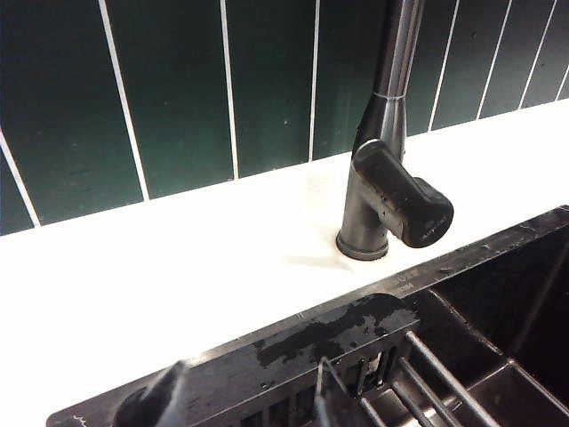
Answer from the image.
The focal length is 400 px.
Query: Quick one: depth of pixel (34, 366)?
Result: Approximately 26.6 cm
Query: Please report the distance between the lens and pixel (123, 273).
Result: Approximately 33.6 cm
Query: How far is it from pixel (326, 148) over to pixel (272, 82)?
Result: Approximately 9.2 cm
Query: Is distance camera to pixel (212, 326) smaller than 50 cm?
Result: Yes
